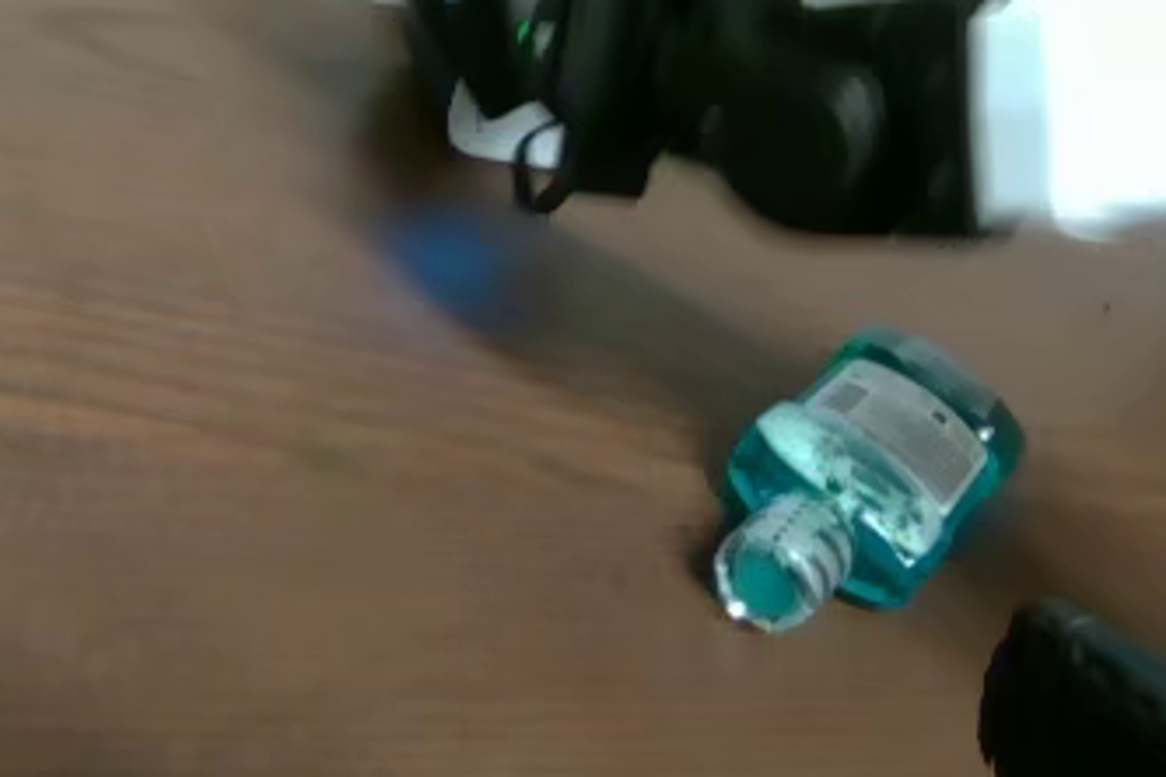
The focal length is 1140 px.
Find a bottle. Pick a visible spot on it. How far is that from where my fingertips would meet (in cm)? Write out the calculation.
Where the fingertips would meet: pixel (421, 663), depth: about 9.5 cm
Bottle: pixel (870, 463), depth: about 36.4 cm
Ahead = object depth - fingertip depth = 36.4 - 9.5 = 26.9 cm
Right of the fingertips: about 14.1 cm
Down from the fingertips: about 3.1 cm
Total distance = sqrt(ahead^2 + right^2 + down^2) = sqrt(26.9^2 + 14.1^2 + 3.1^2) = 30.5 cm
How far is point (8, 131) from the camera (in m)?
0.41
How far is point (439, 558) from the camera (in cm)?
32.2
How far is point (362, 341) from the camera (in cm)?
38.6
